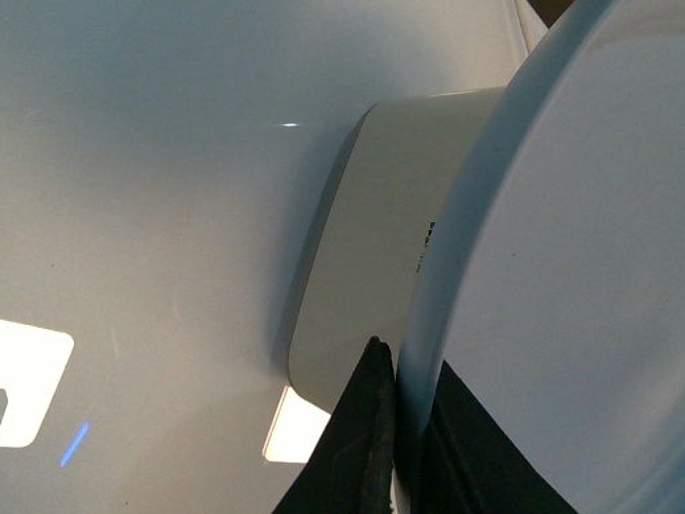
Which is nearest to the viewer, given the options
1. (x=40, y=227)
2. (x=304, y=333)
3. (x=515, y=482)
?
(x=515, y=482)

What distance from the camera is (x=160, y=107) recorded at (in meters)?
0.34

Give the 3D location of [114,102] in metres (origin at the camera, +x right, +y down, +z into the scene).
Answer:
(-0.139, -0.094, 0.318)

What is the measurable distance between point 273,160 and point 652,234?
29.0 centimetres

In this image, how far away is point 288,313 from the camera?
0.41 m

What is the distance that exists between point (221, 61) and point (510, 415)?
0.31 m

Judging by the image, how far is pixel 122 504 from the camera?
1.142 feet

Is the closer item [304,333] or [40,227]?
[40,227]

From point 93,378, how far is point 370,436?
0.994ft

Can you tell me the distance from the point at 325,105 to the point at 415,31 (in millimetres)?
130

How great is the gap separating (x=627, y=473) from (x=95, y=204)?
302mm

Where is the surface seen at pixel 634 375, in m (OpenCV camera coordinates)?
(0.094, 0.038, 0.169)

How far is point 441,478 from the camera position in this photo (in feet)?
0.23

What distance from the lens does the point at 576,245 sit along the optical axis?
129 mm

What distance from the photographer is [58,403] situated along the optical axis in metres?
0.32

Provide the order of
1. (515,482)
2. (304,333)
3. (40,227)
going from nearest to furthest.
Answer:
(515,482)
(40,227)
(304,333)

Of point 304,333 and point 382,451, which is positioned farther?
point 304,333

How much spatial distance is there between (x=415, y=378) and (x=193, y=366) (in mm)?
312

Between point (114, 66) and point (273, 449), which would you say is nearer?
point (114, 66)

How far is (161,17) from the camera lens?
33.0 centimetres

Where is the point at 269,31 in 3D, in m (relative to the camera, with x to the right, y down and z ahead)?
(-0.053, -0.165, 0.381)

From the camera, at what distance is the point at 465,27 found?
0.52 m

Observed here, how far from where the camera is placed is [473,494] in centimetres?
6.5
